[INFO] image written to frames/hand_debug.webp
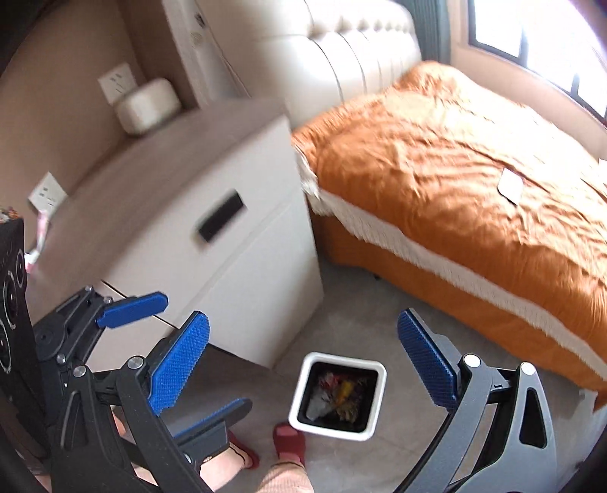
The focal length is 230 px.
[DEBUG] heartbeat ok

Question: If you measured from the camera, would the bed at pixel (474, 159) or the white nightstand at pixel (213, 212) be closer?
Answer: the white nightstand

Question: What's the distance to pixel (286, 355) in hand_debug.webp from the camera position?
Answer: 83.1 cm

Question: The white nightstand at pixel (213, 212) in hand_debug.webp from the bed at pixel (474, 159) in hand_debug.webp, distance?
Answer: 76.1 cm

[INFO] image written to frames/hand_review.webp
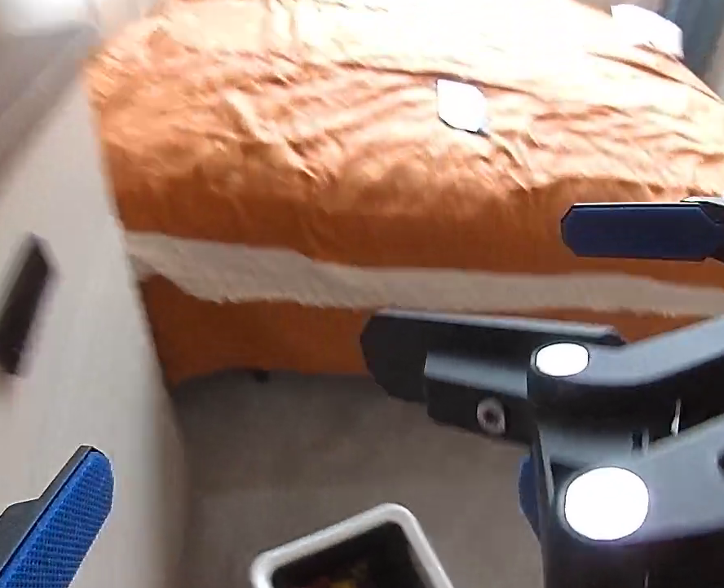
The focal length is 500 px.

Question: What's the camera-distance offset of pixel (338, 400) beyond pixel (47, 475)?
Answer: 76.2 cm

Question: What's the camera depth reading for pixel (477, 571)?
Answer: 79.8 cm

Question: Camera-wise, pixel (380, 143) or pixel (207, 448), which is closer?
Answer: pixel (380, 143)

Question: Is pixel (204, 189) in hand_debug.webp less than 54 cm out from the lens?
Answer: yep

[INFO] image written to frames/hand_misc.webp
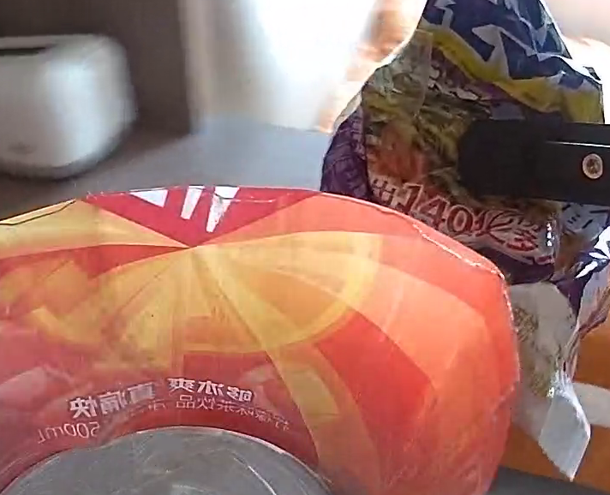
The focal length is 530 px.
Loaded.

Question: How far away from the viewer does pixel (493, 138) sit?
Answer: 12.8 cm

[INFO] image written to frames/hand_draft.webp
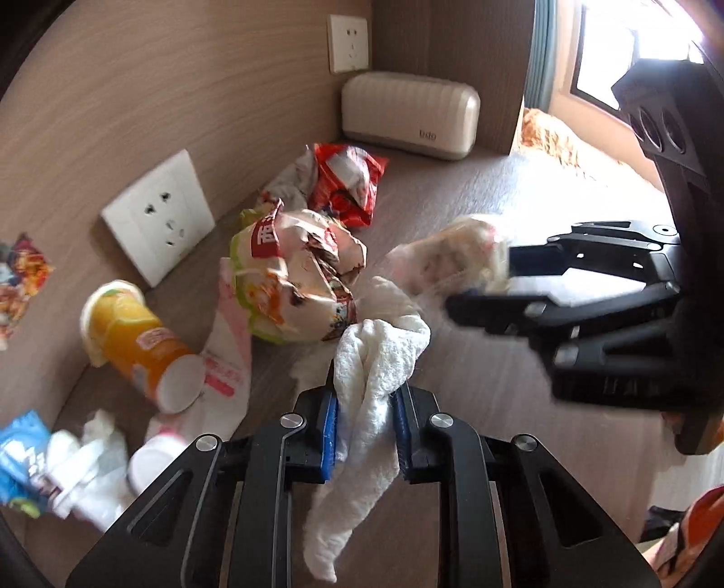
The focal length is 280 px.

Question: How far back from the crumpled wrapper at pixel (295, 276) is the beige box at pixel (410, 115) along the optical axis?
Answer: 14.9 cm

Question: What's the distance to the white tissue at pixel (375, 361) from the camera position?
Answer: 10.0 cm

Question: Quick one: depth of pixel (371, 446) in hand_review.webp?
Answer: 94.2 cm

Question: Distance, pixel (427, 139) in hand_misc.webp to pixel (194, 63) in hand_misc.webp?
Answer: 31.3 cm

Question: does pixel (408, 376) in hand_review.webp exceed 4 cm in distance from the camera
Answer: yep

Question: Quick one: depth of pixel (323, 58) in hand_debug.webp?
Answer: 54.7 cm

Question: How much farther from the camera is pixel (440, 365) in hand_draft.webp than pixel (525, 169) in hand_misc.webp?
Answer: 2.7 cm

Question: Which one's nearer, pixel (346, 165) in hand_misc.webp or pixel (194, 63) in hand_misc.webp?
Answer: pixel (346, 165) in hand_misc.webp

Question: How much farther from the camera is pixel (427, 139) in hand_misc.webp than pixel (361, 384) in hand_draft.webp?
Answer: 4.4 cm

